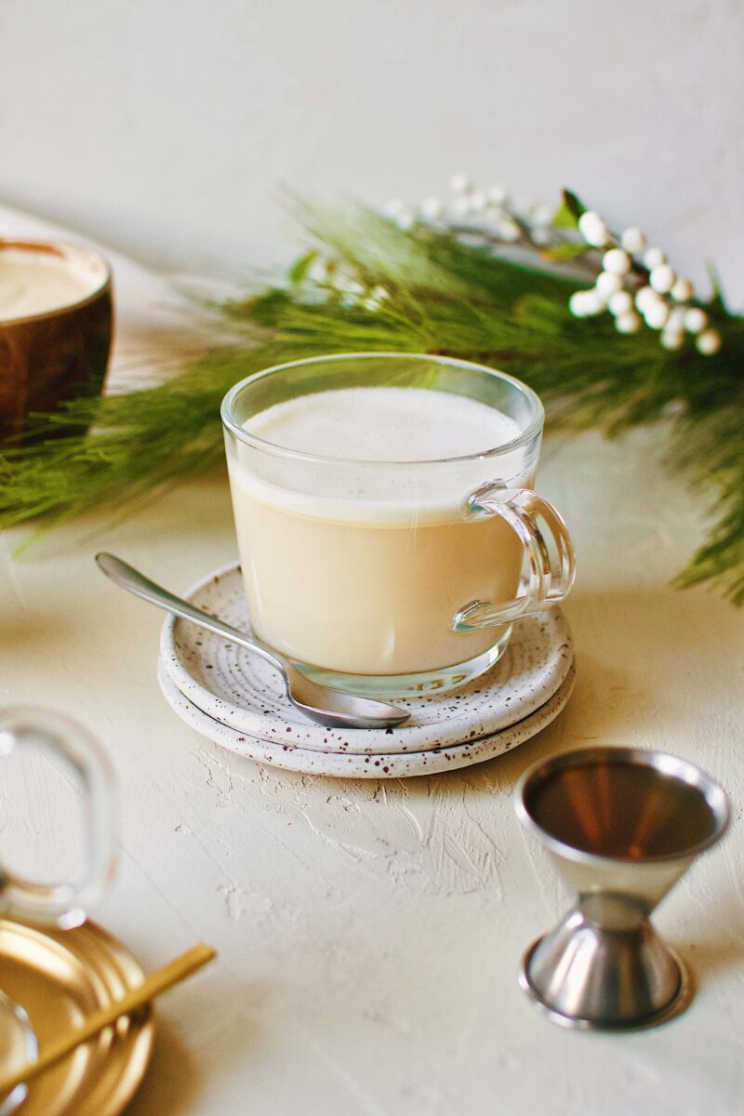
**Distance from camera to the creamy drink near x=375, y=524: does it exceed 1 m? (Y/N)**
N

